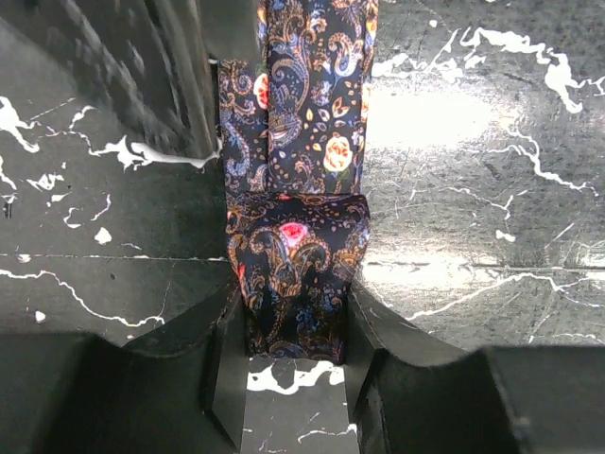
Camera distance of the surface at (27, 297) (m)? Leave out the unit. -> 0.158
Camera distance of the surface at (562, 297) (m)? Leave out the unit. -> 0.158
Camera distance of the surface at (571, 187) (m)? Leave out the unit. -> 0.147
